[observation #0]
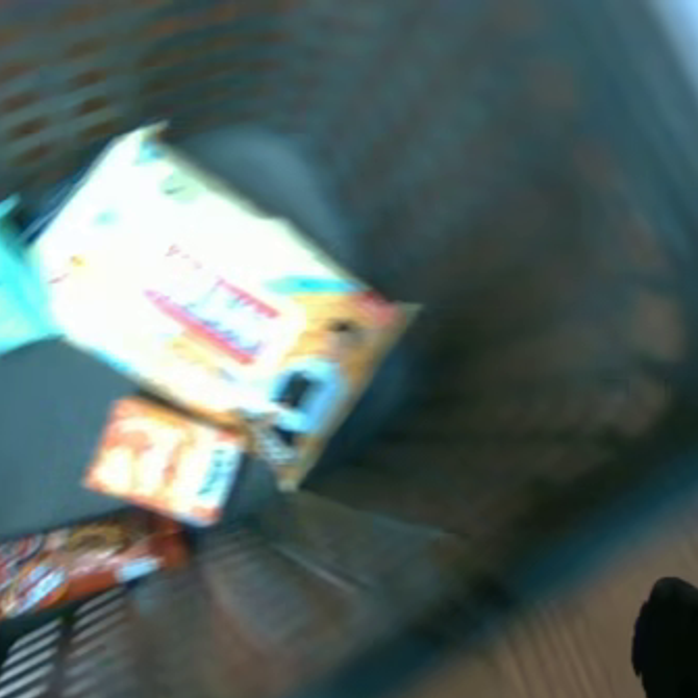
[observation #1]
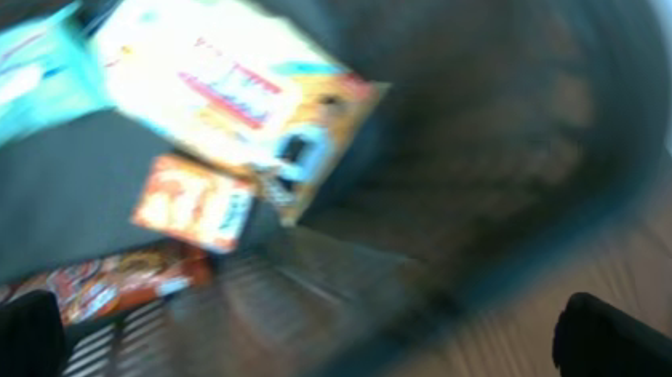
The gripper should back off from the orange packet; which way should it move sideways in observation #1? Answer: right
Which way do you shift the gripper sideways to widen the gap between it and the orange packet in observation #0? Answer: right
